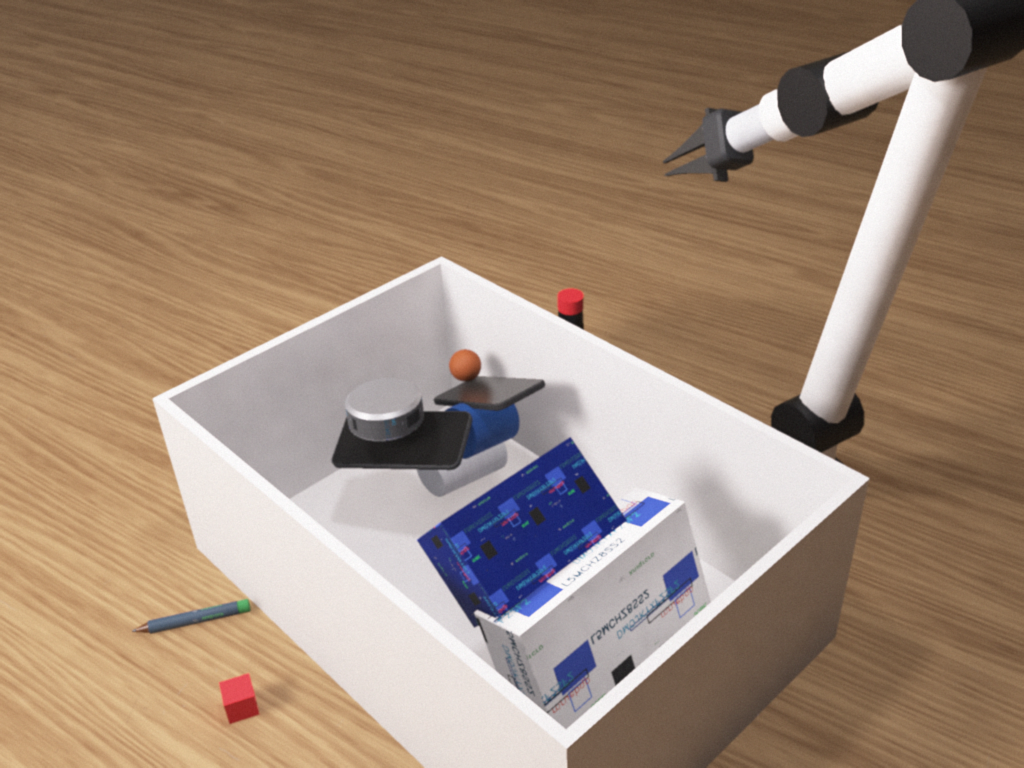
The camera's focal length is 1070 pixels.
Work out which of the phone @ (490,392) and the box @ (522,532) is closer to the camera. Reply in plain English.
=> The nearer one is the box.
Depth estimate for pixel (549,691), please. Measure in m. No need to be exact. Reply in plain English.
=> About 0.9 metres from the camera.
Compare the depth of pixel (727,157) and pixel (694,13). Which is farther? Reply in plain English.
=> Pixel (694,13) is deeper.
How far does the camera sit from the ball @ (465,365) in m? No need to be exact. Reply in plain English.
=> 1.3 metres, roughly.
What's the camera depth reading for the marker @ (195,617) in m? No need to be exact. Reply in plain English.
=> I'd estimate 1.2 metres.
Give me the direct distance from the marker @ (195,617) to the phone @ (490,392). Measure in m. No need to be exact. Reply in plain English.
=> The distance is about 0.4 metres.
